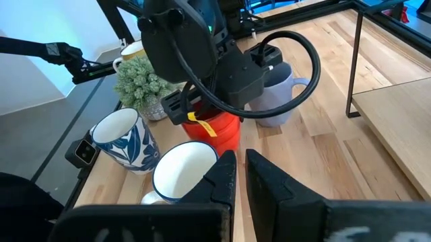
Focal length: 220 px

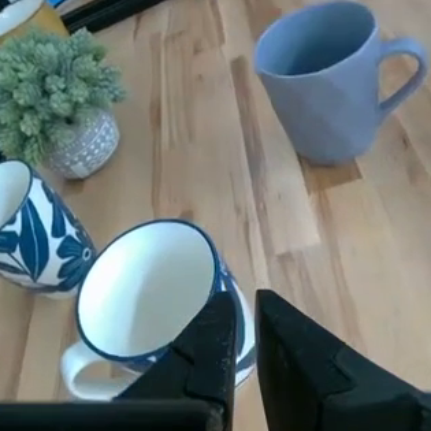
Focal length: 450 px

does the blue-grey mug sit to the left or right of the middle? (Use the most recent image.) right
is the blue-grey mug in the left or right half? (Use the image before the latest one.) left
